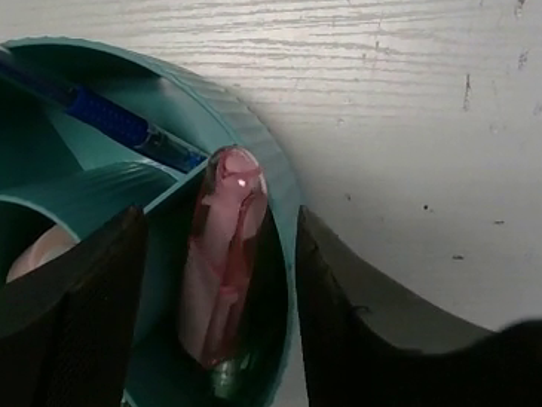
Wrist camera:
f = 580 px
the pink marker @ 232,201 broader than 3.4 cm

no

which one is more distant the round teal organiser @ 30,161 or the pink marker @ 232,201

the round teal organiser

